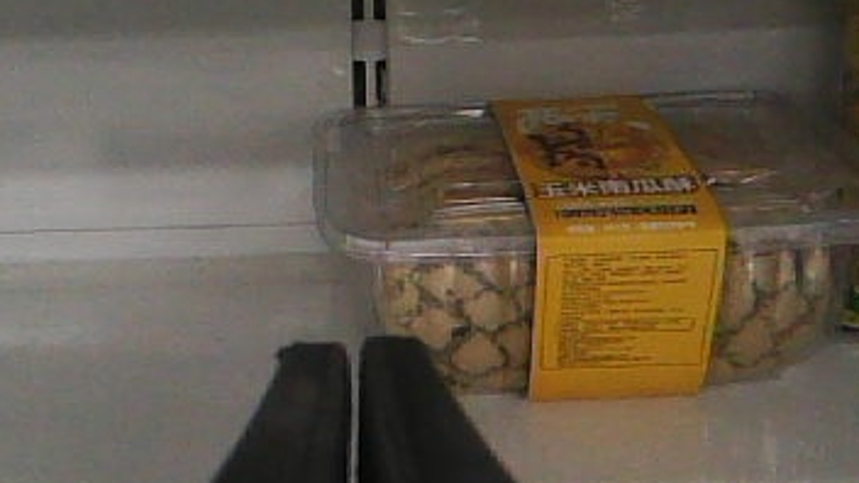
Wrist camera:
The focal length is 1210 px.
The real width of the orange label at (625, 215) is roughly 7.1 centimeters.
